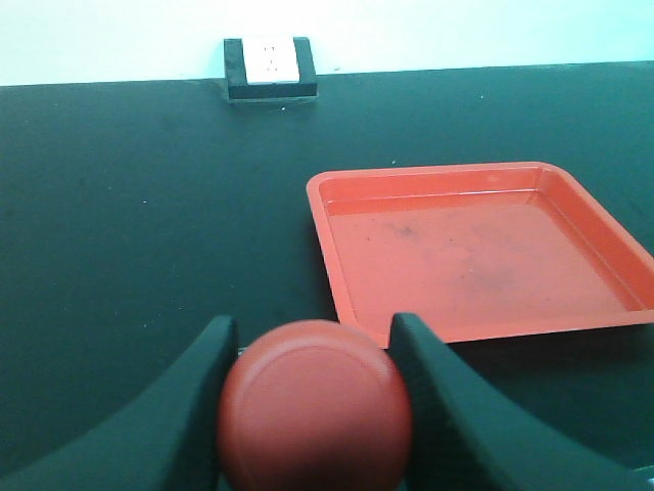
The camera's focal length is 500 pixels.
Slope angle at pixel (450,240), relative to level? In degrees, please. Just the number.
1
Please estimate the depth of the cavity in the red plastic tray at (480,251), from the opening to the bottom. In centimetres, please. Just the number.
3.0
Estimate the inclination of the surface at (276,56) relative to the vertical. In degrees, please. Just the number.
59
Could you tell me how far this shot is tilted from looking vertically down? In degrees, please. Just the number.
49
